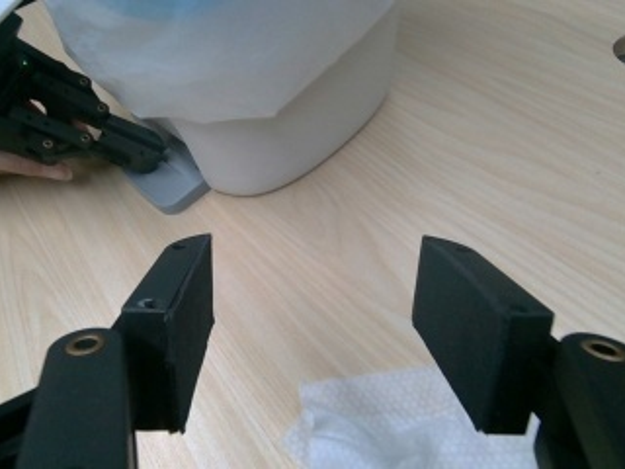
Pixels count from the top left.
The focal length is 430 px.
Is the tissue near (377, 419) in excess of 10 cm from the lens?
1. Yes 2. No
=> 1
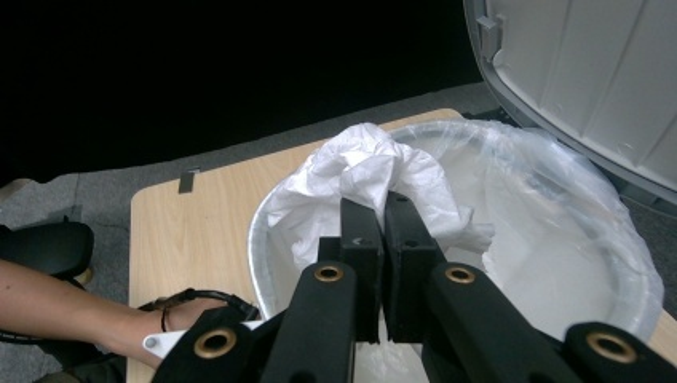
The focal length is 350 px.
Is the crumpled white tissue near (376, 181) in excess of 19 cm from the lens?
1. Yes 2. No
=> 2
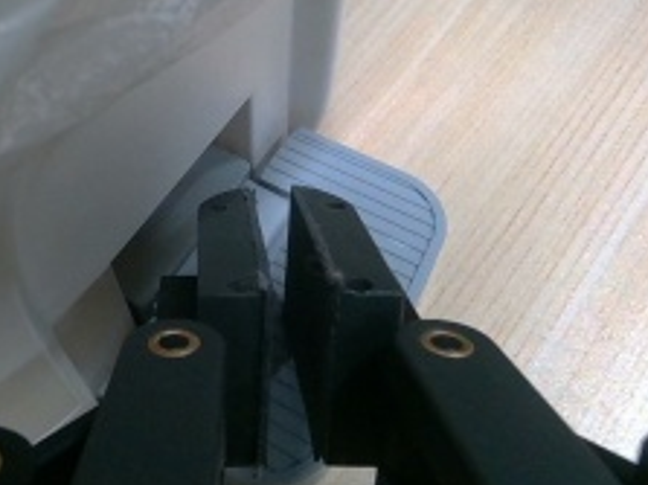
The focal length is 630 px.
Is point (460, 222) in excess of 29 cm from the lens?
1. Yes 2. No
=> 2
